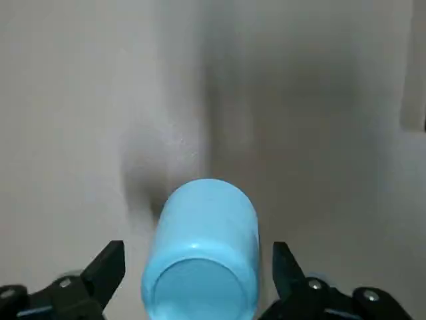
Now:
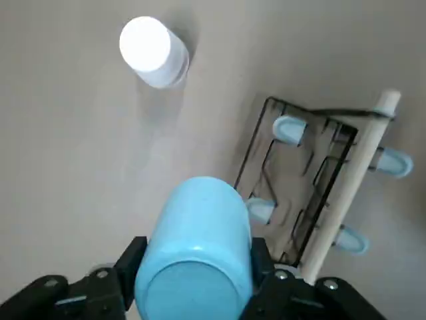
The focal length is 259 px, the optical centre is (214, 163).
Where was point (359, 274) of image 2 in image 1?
out of view
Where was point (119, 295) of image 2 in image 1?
on the gripper
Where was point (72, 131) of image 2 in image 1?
[65, 14]
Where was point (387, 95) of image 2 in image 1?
out of view
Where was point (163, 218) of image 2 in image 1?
moved
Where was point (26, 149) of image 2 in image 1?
out of view
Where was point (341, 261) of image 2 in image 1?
out of view
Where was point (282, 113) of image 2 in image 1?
out of view
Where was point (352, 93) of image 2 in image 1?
out of view
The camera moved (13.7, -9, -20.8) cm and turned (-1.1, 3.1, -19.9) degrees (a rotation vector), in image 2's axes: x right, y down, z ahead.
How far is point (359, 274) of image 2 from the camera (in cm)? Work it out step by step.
Same point in image 1: out of view, so can't triangulate
Depth ~ 39.2 cm
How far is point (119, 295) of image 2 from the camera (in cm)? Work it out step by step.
Same point in image 1: it moves with the camera, so can't triangulate
Depth ~ 8.7 cm
